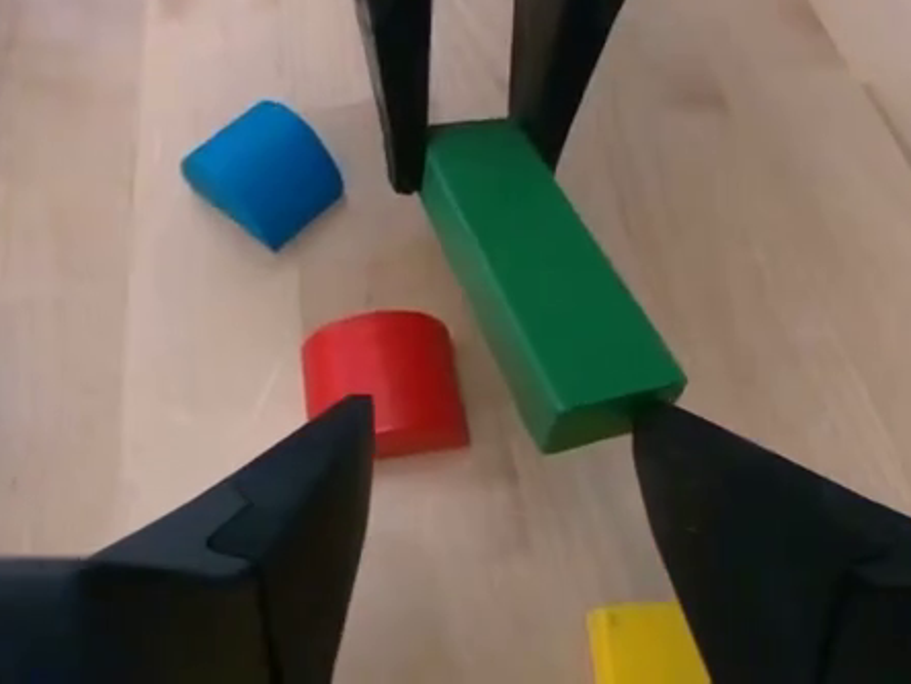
Depth aside, aligning with the blue block at column 263, row 171 needs a move of 5.9 cm left and 3.2 cm up.
To face the yellow block at column 647, row 646 head-on, the hand should translate 2.9 cm right and 4.7 cm down.
With respect to the fingers, the red block at column 386, row 381 is located on the left.
The fingertips would draw even with the red block at column 386, row 381 after a forward move of 3.8 cm.
